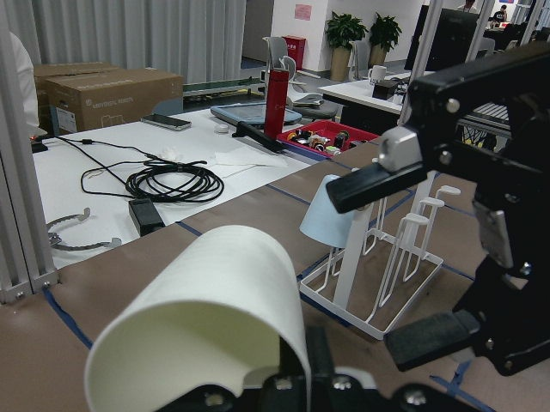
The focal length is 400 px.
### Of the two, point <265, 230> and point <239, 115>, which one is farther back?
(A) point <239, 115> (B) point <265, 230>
(A)

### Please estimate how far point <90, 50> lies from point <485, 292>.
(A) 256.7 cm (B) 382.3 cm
(B)

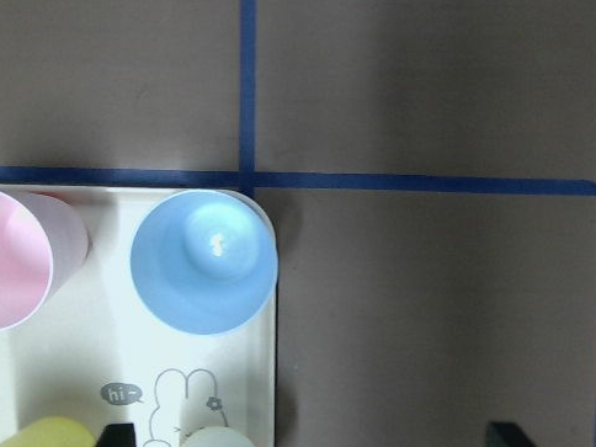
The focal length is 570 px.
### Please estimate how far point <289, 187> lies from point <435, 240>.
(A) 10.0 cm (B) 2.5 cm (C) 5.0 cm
(A)

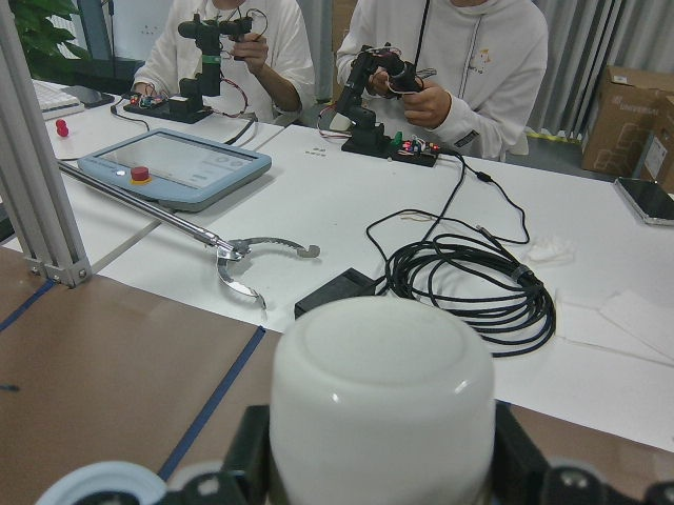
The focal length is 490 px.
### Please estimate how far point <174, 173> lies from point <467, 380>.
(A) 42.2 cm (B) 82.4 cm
(B)

